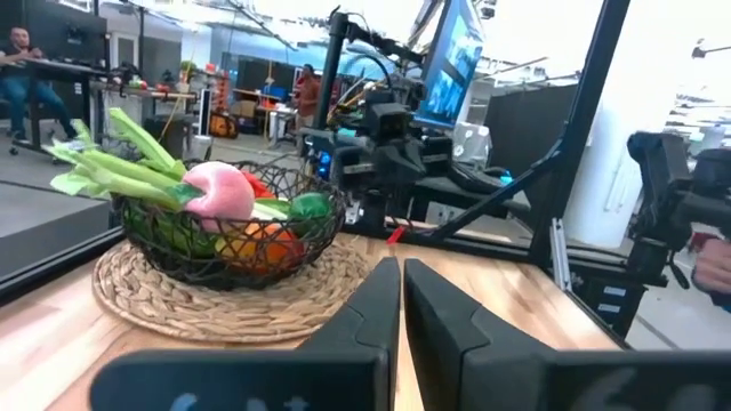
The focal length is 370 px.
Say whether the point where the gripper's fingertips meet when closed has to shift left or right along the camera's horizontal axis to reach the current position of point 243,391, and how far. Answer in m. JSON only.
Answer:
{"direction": "left", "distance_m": 0.022}

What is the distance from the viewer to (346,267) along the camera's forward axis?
1.765 feet

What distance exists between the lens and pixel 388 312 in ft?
0.23

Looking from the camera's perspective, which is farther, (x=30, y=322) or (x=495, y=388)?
(x=30, y=322)

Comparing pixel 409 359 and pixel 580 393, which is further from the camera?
pixel 409 359

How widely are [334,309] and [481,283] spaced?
0.924 ft

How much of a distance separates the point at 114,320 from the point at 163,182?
143mm

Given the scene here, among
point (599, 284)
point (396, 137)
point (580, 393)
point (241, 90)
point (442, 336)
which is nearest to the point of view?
point (580, 393)

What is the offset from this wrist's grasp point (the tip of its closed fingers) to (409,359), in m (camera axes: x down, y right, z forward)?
(0.135, 0.032, 0.270)

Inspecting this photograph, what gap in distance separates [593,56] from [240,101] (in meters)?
4.81

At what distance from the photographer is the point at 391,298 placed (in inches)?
3.03

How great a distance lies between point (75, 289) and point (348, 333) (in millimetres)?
458

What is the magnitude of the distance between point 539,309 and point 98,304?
56.0cm

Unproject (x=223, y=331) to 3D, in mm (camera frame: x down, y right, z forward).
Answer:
(121, -143, 362)

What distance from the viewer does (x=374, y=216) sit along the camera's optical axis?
2.305 ft

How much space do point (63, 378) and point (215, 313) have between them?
128 millimetres

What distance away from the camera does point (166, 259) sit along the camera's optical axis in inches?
16.08

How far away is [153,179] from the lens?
0.38m

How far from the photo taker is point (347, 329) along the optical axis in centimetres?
6.4

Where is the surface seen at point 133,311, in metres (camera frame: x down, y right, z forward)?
(0.102, -0.235, 0.365)

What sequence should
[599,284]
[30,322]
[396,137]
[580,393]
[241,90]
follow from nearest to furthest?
1. [580,393]
2. [30,322]
3. [396,137]
4. [599,284]
5. [241,90]

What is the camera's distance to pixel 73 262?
432 mm

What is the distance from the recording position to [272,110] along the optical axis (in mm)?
4896

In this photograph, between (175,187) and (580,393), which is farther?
(175,187)

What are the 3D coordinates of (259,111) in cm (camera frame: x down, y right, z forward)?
(-129.6, -144.0, 488.5)

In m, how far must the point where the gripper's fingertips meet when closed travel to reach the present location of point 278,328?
0.31

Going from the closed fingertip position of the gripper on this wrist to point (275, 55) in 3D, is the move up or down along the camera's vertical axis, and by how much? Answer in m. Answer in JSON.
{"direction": "up", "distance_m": 2.002}
